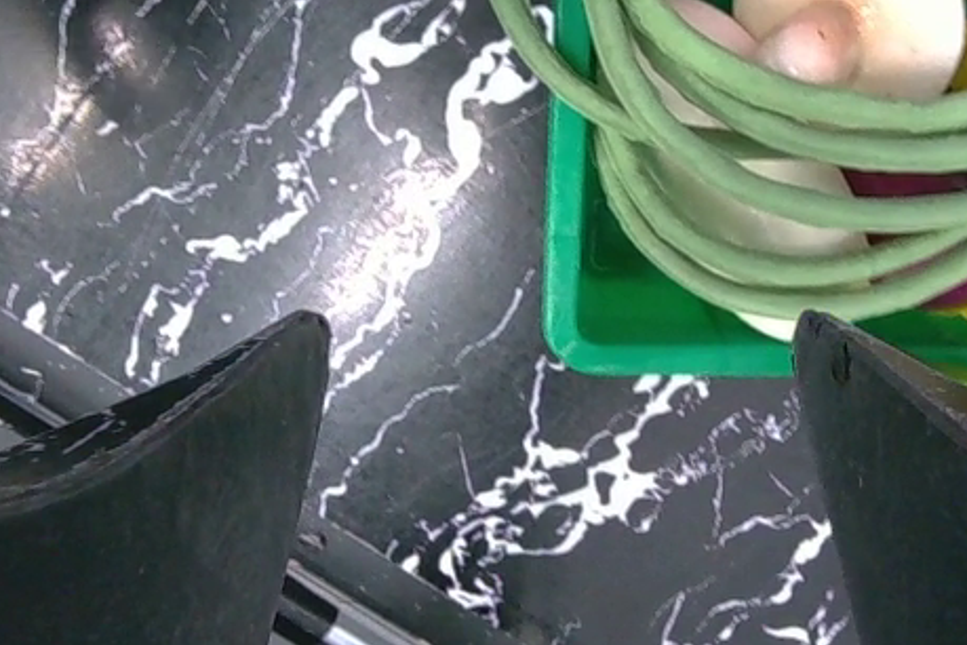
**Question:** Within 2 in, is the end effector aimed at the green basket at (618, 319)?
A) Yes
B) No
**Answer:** B

